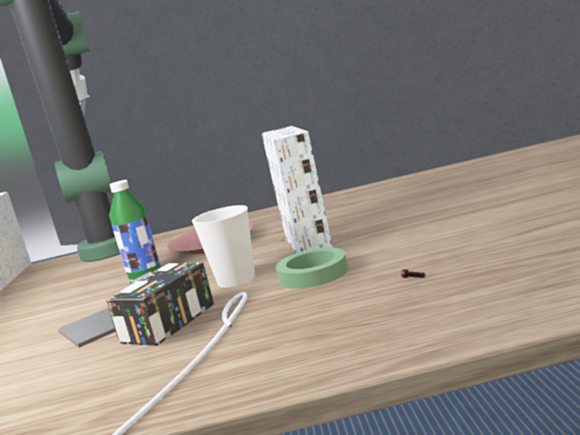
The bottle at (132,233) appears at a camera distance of 3.6 feet.
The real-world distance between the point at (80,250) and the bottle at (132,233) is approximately 1.0 feet.
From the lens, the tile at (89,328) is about 2.9 feet away.
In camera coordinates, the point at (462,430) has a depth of 6.0 feet.
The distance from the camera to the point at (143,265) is 3.6 feet.
